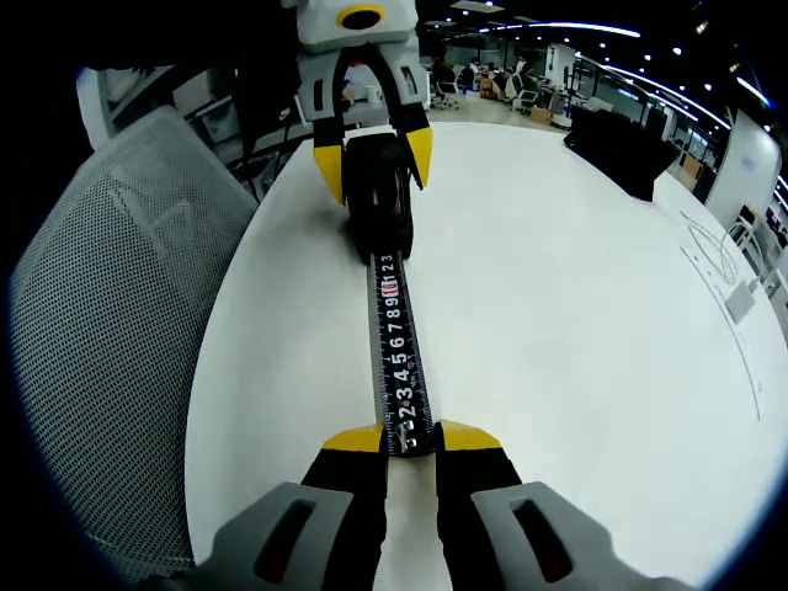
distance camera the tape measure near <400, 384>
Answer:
13.1 cm.
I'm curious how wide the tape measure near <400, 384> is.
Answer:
About 2.3 cm across.
